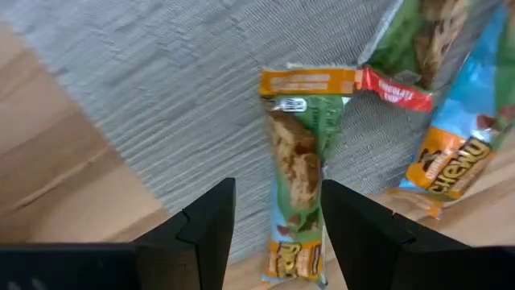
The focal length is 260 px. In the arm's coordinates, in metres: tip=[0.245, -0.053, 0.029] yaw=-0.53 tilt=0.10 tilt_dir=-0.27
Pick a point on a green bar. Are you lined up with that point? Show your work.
Green bar: pixel (299, 172)
Spot straight below the gripper: (276, 174)
Gap right in the image ≈ 0.010 m
Gap up in the image ≈ 0.002 m
Image right, in the arm's axes = (cos(yaw), sin(yaw)) = (cos(-0.53), sin(-0.53)) = (0.863, -0.506)
Image up, in the arm's axes = (-sin(yaw), cos(yaw)) = (0.506, 0.863)
Move = gap right · image right + gap up · image up = 0.010 · (0.863, -0.506) + 0.002 · (0.506, 0.863) = (0.010, -0.003) m
Target = tip + move = (0.245, -0.053) + (0.010, -0.003) = (0.255, -0.056) m
Distance to move = √(0.010² + (-0.003)²) = 0.010 m
Lined up (within 0.02 m)? 0.010 < 0.02, so yes
